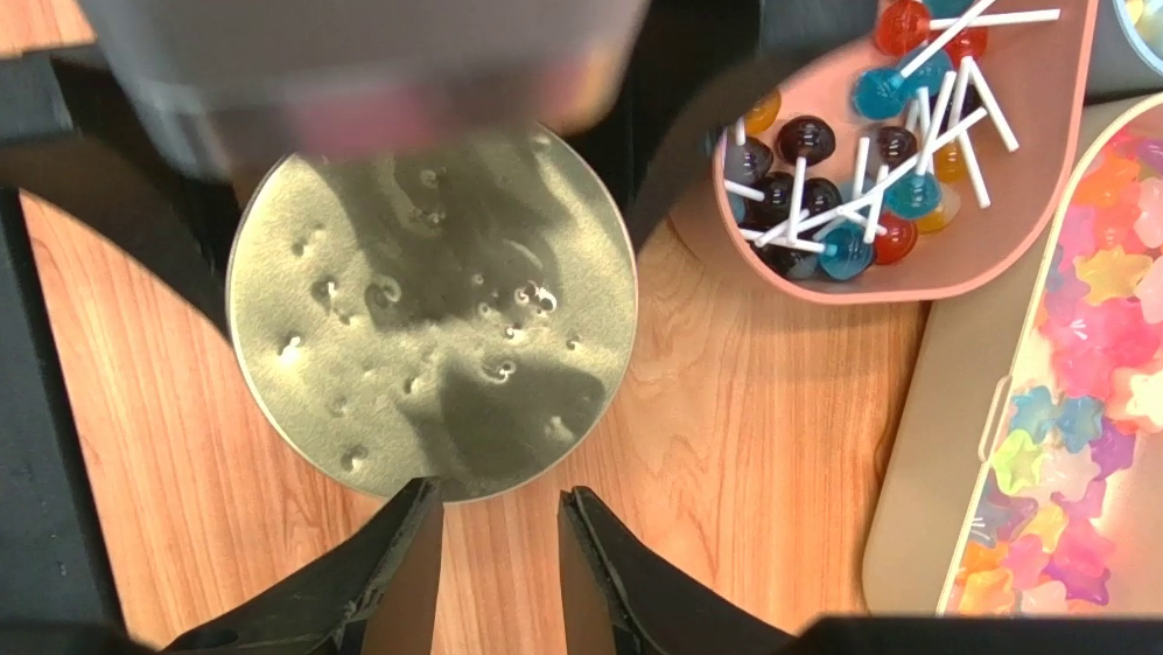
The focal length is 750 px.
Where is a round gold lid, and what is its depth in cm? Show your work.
Pixel: (428, 311)
Edges: (233, 347), (637, 297)
Apparent size = sqrt((637 - 233)**2 + (347 - 297)**2) = 407 px
Physical size ~ 7.9 cm
Depth = focal length * physical size / apparent size = 750 * 7.9 / 407 = 14.6 cm
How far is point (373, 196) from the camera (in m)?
0.140
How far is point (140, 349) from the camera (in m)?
0.205
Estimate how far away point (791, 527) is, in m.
0.259
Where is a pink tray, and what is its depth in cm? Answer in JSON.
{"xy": [884, 136], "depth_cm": 21.4}
